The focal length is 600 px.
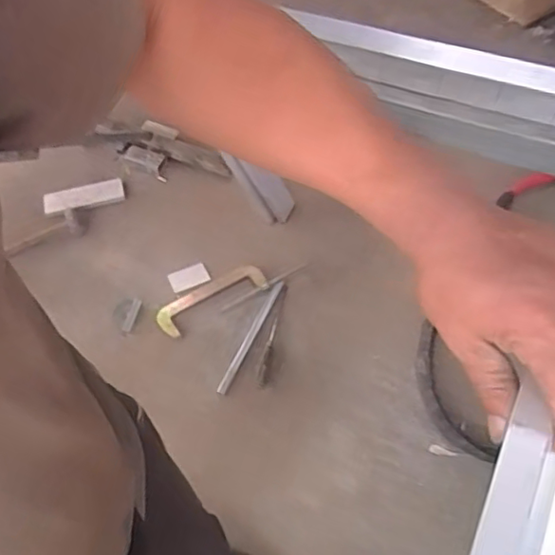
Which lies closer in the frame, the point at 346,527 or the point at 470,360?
the point at 470,360

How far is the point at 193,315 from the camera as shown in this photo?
5.531 feet

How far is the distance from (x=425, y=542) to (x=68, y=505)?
47.85 inches

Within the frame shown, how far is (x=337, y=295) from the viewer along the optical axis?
1748 millimetres

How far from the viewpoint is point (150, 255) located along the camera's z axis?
1.828 meters

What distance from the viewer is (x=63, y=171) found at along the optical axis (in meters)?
2.102

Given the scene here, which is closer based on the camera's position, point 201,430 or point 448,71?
point 448,71

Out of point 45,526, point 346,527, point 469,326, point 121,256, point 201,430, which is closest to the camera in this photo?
point 45,526

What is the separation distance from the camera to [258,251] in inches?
71.89

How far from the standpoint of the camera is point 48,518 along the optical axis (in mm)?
279

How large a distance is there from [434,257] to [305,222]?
5.100ft

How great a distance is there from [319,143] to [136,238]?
1600mm

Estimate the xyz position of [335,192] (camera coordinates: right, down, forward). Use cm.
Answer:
(3.4, -5.2, 37.7)

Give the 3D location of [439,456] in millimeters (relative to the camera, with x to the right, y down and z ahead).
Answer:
(378, 428, 1473)

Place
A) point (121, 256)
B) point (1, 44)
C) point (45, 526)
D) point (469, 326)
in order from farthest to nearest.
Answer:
point (121, 256) > point (469, 326) > point (45, 526) > point (1, 44)

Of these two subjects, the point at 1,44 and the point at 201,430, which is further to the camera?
the point at 201,430

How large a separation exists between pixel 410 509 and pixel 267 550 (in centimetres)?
33.8

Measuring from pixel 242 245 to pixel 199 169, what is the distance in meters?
0.327

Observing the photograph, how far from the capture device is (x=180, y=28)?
33.7 cm

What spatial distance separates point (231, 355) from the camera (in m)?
1.623

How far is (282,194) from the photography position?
6.154 ft

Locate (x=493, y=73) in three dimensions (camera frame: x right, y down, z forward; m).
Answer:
(0.297, -0.284, 0.895)

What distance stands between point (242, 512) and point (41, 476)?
1245mm
